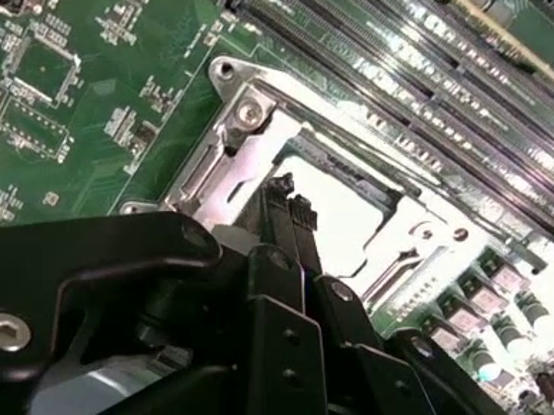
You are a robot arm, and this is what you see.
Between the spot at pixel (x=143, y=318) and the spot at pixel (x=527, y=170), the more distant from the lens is the spot at pixel (x=527, y=170).
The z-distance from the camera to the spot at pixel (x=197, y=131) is 177mm.
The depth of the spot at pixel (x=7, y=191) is 183mm.
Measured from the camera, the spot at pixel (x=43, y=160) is 179mm away.
